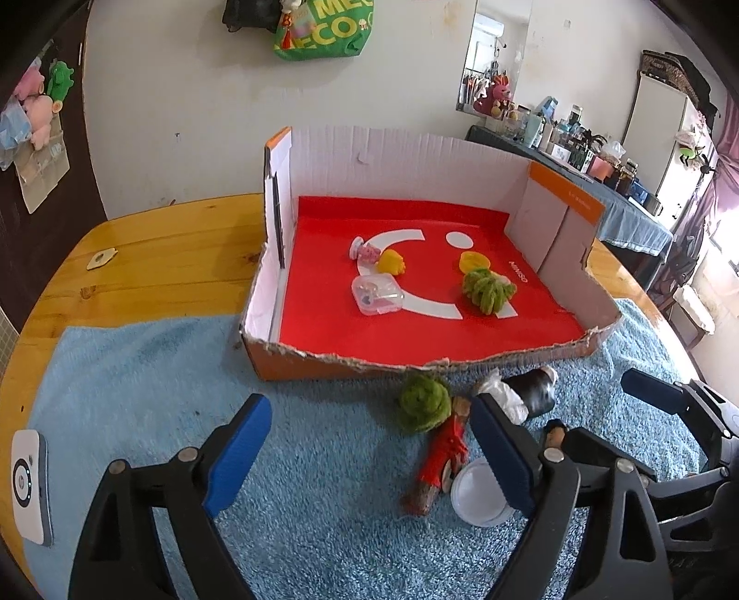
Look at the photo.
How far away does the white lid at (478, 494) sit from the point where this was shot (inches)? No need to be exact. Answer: 5 inches
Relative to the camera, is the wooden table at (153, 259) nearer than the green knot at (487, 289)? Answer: no
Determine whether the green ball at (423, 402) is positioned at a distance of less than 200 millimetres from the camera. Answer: yes
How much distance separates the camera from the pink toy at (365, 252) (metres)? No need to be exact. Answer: 0.24 metres
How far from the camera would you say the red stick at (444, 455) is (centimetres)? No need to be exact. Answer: 13 centimetres
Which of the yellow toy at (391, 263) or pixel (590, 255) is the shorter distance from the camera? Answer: the yellow toy at (391, 263)
